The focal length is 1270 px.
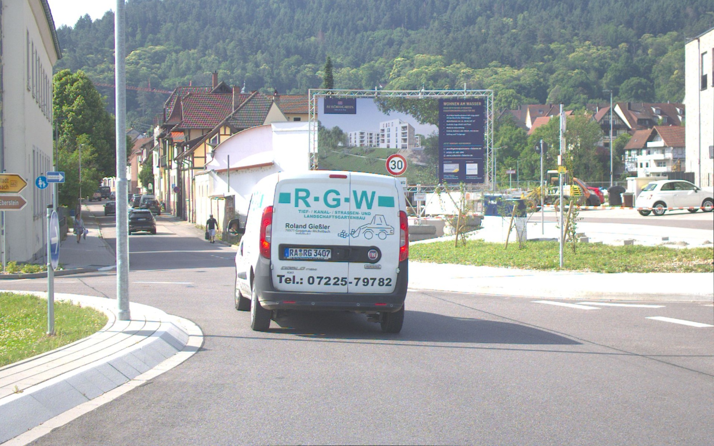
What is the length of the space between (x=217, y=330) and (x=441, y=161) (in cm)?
3118

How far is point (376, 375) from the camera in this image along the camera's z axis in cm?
1130

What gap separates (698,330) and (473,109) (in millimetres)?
29897

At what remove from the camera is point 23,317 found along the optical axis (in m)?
16.8

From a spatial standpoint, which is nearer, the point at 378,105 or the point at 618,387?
the point at 618,387

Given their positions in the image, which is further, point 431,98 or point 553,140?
point 431,98

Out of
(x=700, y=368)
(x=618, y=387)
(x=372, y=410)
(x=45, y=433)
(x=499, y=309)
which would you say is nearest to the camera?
(x=45, y=433)

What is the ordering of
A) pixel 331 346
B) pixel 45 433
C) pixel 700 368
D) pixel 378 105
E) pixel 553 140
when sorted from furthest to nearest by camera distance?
pixel 378 105 → pixel 553 140 → pixel 331 346 → pixel 700 368 → pixel 45 433

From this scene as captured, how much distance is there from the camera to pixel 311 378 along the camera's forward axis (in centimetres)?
1069

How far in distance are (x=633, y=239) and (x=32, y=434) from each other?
26.1 metres

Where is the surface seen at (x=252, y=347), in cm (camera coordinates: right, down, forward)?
(-105, 131, 1303)

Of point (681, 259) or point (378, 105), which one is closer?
point (681, 259)

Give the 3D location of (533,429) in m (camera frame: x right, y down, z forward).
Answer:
(1.22, 1.43, 8.71)

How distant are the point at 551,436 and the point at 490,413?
848 millimetres

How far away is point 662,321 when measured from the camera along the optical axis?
17.0 meters

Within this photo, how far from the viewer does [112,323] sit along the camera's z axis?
13.9 meters

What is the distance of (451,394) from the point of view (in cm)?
1014

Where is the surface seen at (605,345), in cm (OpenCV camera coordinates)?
(281, 141, 1425)

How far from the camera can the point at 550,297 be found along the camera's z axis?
2091 centimetres

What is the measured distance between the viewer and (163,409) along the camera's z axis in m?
8.96

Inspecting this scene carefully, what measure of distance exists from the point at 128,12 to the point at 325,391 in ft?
18.2

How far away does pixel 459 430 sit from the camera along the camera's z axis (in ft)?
27.8

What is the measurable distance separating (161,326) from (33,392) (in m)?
4.74
